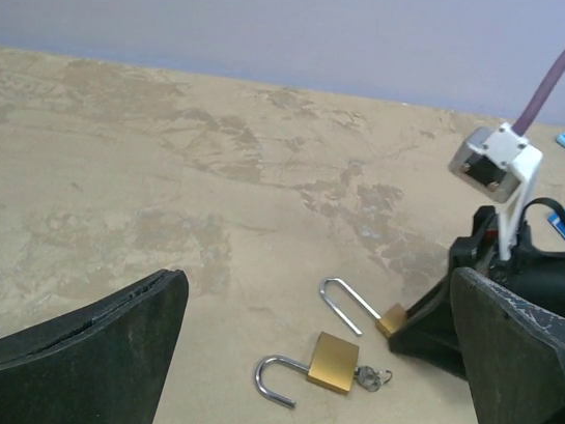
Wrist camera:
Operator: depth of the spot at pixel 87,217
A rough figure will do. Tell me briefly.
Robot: The distance from the camera to the spot at pixel 87,217 is 36 cm.
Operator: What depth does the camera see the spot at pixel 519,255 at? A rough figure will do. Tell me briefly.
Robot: Seen from the camera, the spot at pixel 519,255 lies at a depth of 26 cm.
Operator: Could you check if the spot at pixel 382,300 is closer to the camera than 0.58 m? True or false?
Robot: True
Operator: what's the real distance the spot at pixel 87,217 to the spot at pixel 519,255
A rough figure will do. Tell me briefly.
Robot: Going straight from the spot at pixel 87,217 to the spot at pixel 519,255 covers 31 cm.
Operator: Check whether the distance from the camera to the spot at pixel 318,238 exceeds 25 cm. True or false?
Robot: True
